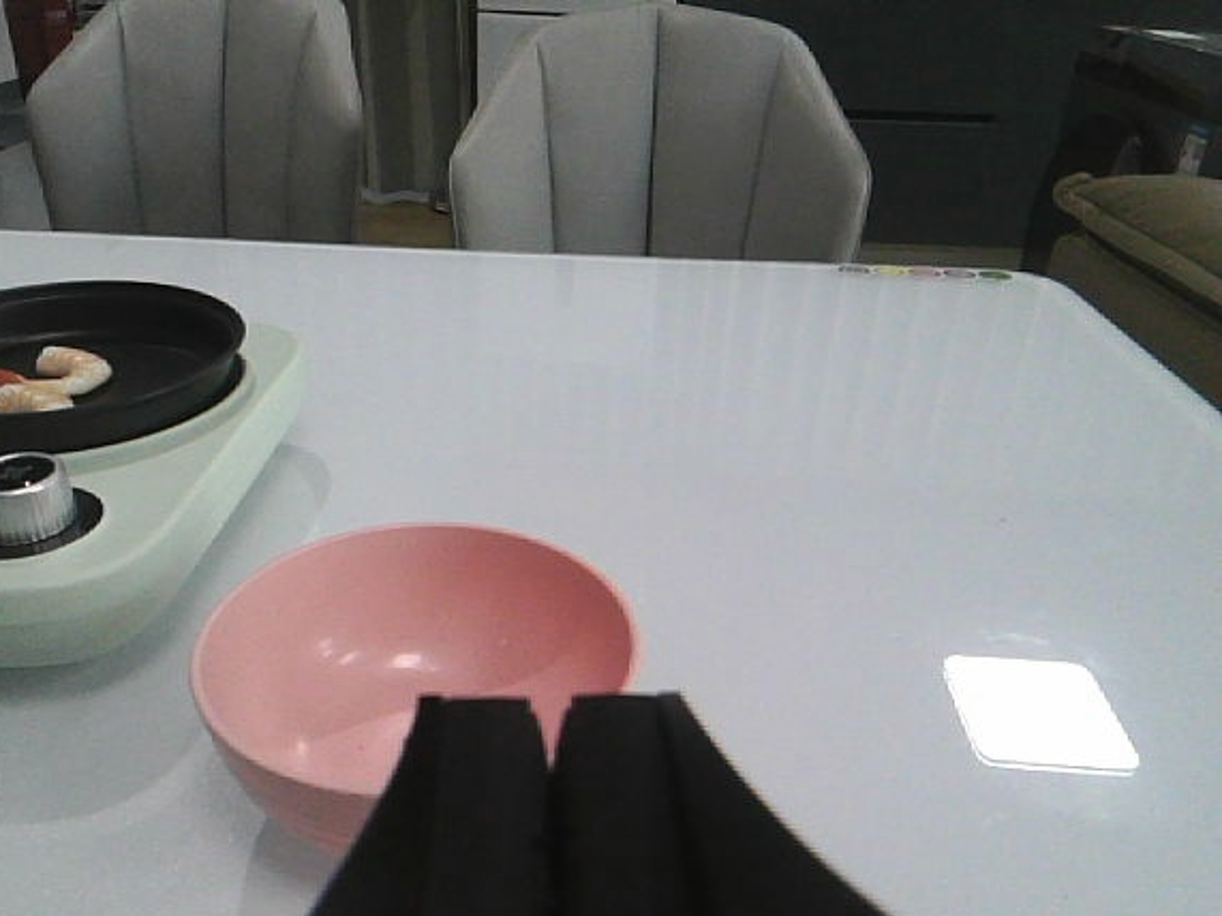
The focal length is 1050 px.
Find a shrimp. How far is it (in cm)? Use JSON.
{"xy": [78, 373], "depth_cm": 48.2}
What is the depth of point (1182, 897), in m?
0.315
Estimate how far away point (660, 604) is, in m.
0.445
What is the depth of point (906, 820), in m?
0.341
